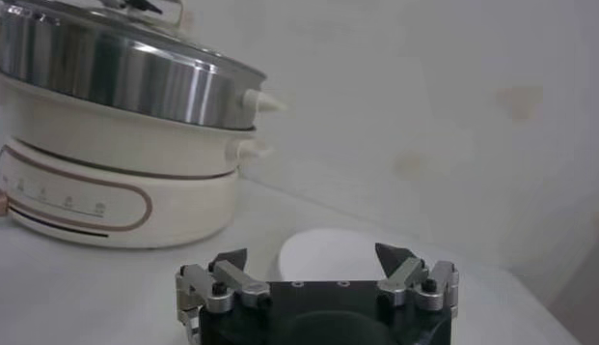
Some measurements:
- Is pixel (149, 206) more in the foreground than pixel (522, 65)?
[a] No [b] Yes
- b
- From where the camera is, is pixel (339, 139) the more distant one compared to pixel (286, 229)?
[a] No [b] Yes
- b
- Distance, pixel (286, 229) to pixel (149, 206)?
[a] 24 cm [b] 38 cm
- a
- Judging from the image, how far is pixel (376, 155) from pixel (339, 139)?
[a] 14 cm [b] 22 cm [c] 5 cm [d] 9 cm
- d
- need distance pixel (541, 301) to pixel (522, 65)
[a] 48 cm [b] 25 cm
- a
